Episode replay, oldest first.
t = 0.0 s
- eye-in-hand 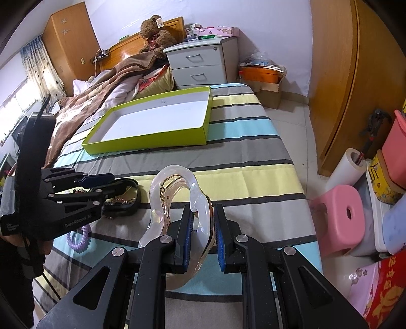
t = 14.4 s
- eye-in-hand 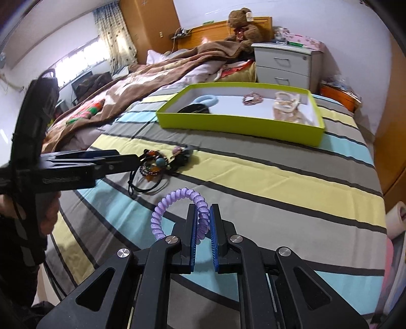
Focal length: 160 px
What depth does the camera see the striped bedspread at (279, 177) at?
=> I'd estimate 16.1 cm.
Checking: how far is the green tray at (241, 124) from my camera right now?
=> About 20.6 cm from the camera.
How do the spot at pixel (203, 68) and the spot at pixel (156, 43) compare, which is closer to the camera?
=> The closer one is the spot at pixel (203, 68).
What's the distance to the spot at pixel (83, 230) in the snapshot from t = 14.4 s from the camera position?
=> Maybe 15.9 cm.
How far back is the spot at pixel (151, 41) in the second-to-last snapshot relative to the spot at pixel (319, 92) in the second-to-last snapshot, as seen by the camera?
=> About 19.9 cm.
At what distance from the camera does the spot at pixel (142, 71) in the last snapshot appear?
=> About 131.2 cm from the camera.
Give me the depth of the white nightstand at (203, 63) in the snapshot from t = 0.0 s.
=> It's roughly 80.3 cm from the lens.
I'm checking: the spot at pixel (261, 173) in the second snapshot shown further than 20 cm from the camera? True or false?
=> false
